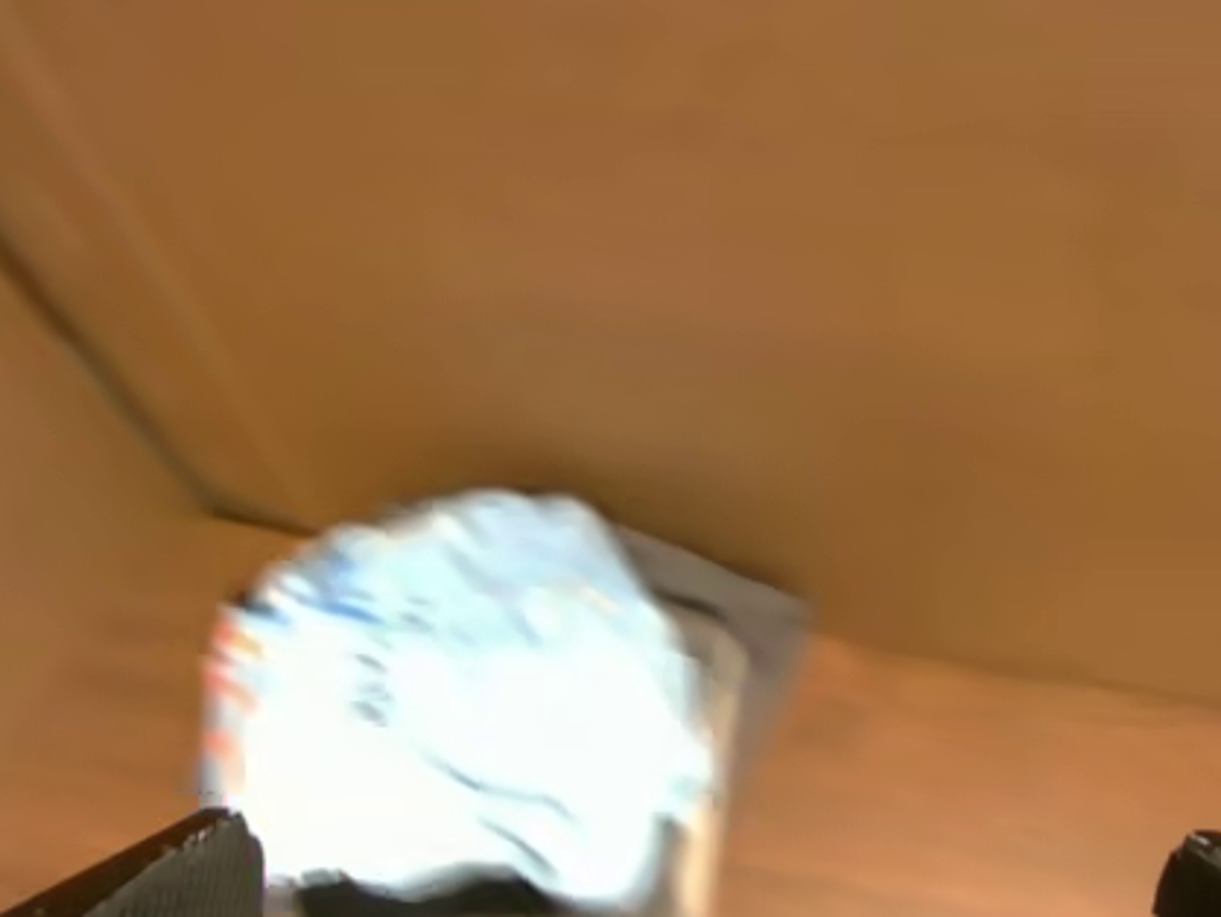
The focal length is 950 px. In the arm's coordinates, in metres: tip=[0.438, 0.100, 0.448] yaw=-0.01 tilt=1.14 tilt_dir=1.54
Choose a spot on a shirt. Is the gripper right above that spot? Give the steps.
Shirt: at (465, 716)
Spot straight below the gripper: below the picture
Offset right in the picture ≈ -0.106 m
Offset up in the picture ≈ 0.188 m
Picture right, in the arm's axes = (cos(yaw), sin(yaw)) = (cos(-0.01), sin(-0.01)) = (1.000, -0.010)
Picture up, in the arm's axes = (-sin(yaw), cos(yaw)) = (0.010, 1.000)
Move = offset right × picture right + offset up × picture up = -0.106 × (1.000, -0.010) + 0.188 × (0.010, 1.000) = (-0.104, 0.189) m
New position = tip + move = (0.438, 0.100) + (-0.104, 0.189) = (0.334, 0.289) m
Length of the move = √((-0.104)² + 0.189²) = 0.216 m
Lined up (within 0.02 m)? 0.216 ≥ 0.02, so no
